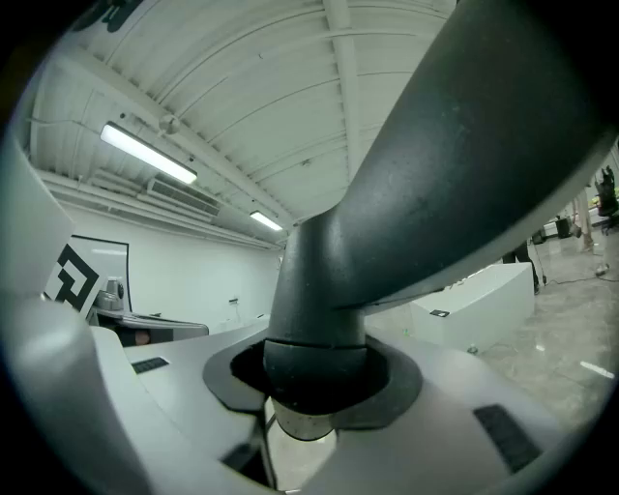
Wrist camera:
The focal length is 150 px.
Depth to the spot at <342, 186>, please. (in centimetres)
Roughly 314.3 cm.
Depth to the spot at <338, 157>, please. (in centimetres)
Roughly 224.3 cm.
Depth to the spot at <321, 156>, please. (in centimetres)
Roughly 214.4 cm.
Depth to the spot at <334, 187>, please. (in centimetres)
Roughly 312.4 cm.
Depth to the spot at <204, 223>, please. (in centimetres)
Roughly 239.8 cm.
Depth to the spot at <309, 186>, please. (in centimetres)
Roughly 286.2 cm.
